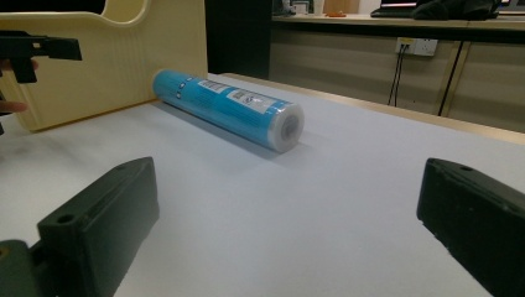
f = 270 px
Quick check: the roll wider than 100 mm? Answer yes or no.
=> no
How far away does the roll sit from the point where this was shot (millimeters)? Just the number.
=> 312
